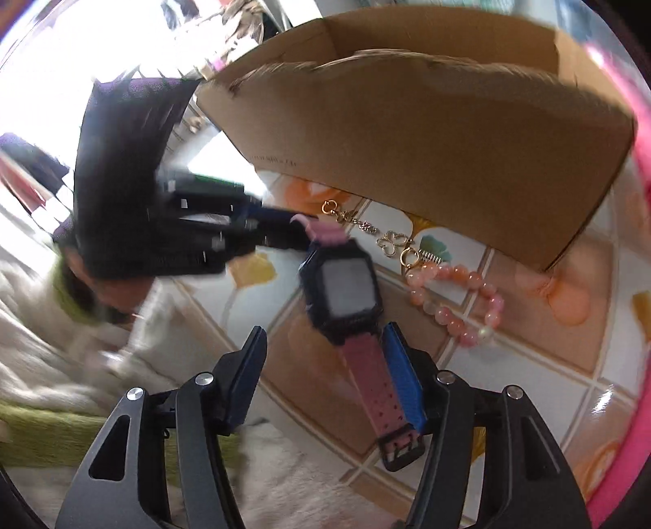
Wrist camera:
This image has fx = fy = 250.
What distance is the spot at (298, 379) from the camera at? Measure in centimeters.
14.4cm
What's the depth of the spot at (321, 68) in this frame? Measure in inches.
3.7in
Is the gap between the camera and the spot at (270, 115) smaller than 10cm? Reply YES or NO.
NO
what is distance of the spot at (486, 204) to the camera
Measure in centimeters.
11.0cm
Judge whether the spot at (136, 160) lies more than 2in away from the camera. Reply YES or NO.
YES
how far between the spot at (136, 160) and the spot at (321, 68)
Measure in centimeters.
11.6cm
